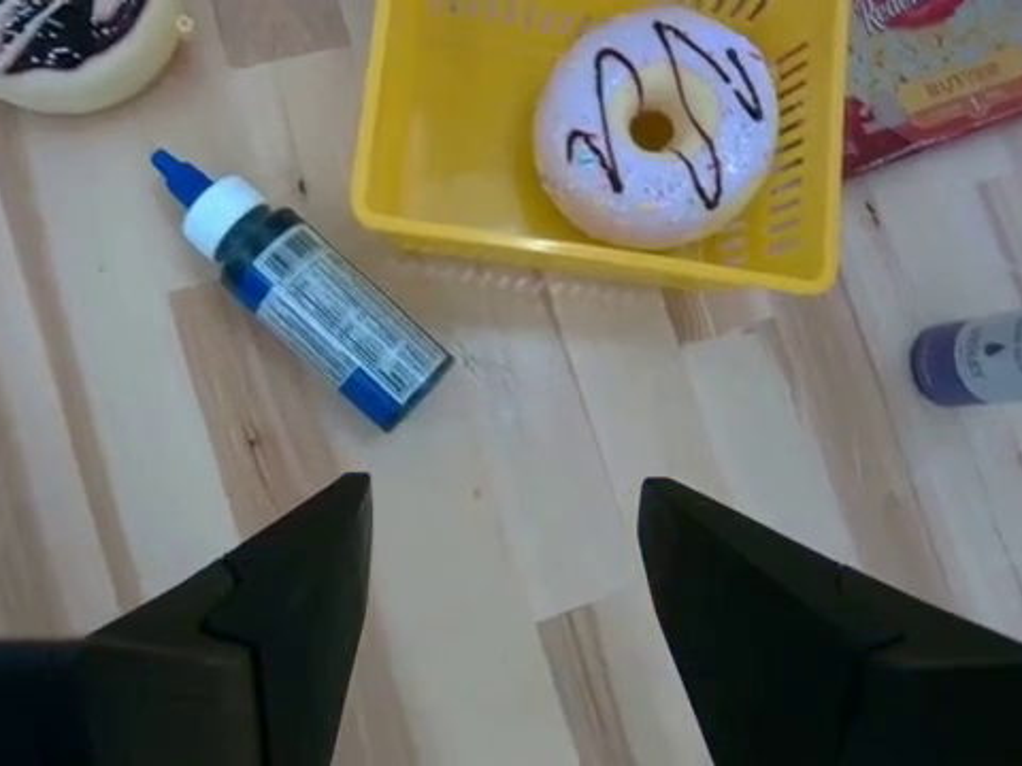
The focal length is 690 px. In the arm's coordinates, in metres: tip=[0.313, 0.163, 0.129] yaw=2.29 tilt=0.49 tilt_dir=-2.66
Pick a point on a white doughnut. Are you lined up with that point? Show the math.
White doughnut: pixel (663, 62)
Going straight down, the gripper lands at: (423, 483)
Offset right in the image ≈ 0.078 m
Offset up in the image ≈ 0.143 m
Image right, in the arm's axes = (cos(yaw), sin(yaw)) = (cos(2.29), sin(2.29)) = (-0.659, 0.752)
Image up, in the arm's axes = (-sin(yaw), cos(yaw)) = (-0.752, -0.659)
Move = offset right · image right + offset up · image up = 0.078 · (-0.659, 0.752) + 0.143 · (-0.752, -0.659) = (-0.159, -0.036) m
New position = tip + move = (0.313, 0.163) + (-0.159, -0.036) = (0.154, 0.127) m
Length of the move = √((-0.159)² + (-0.036)²) = 0.163 m
Lined up (within 0.02 m)? 0.163 ≥ 0.02, so no
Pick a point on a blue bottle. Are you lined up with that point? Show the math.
Blue bottle: pixel (311, 298)
Going straight down, the gripper lands at: (423, 483)
Offset right in the image ≈ -0.039 m
Offset up in the image ≈ 0.058 m
Image right, in the arm's axes = (cos(yaw), sin(yaw)) = (cos(2.29), sin(2.29)) = (-0.659, 0.752)
Image up, in the arm's axes = (-sin(yaw), cos(yaw)) = (-0.752, -0.659)
Move = offset right · image right + offset up · image up = -0.039 · (-0.659, 0.752) + 0.058 · (-0.752, -0.659) = (-0.018, -0.068) m
New position = tip + move = (0.313, 0.163) + (-0.018, -0.068) = (0.295, 0.095) m
Length of the move = √((-0.018)² + (-0.068)²) = 0.070 m
Lined up (within 0.02 m)? 0.070 ≥ 0.02, so no
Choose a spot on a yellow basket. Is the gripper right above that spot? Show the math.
Yellow basket: pixel (450, 194)
Going straight down, the gripper lands at: (423, 483)
Offset right in the image ≈ 0.010 m
Offset up in the image ≈ 0.107 m
Image right, in the arm's axes = (cos(yaw), sin(yaw)) = (cos(2.29), sin(2.29)) = (-0.659, 0.752)
Image up, in the arm's axes = (-sin(yaw), cos(yaw)) = (-0.752, -0.659)
Move = offset right · image right + offset up · image up = 0.010 · (-0.659, 0.752) + 0.107 · (-0.752, -0.659) = (-0.087, -0.063) m
New position = tip + move = (0.313, 0.163) + (-0.087, -0.063) = (0.226, 0.100) m
Length of the move = √((-0.087)² + (-0.063)²) = 0.107 m
Lined up (within 0.02 m)? 0.107 ≥ 0.02, so no
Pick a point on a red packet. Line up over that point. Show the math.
Red packet: pixel (961, 62)
Going straight down, the gripper lands at: (423, 483)
Offset right in the image ≈ 0.224 m
Offset up in the image ≈ 0.174 m
Image right, in the arm's axes = (cos(yaw), sin(yaw)) = (cos(2.29), sin(2.29)) = (-0.659, 0.752)
Image up, in the arm's axes = (-sin(yaw), cos(yaw)) = (-0.752, -0.659)
Move = offset right · image right + offset up · image up = 0.224 · (-0.659, 0.752) + 0.174 · (-0.752, -0.659) = (-0.278, 0.054) m
New position = tip + move = (0.313, 0.163) + (-0.278, 0.054) = (0.035, 0.217) m
Length of the move = √((-0.278)² + 0.054²) = 0.283 m
Lined up already (within 0.02 m)? 0.283 ≥ 0.02, so no
